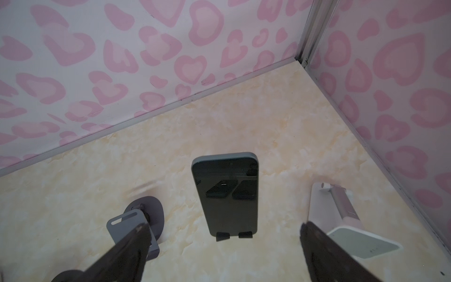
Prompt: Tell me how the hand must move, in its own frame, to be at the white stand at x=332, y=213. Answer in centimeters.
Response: right: 18 cm / down: 13 cm / forward: 12 cm

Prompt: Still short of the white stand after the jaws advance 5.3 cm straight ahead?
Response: yes

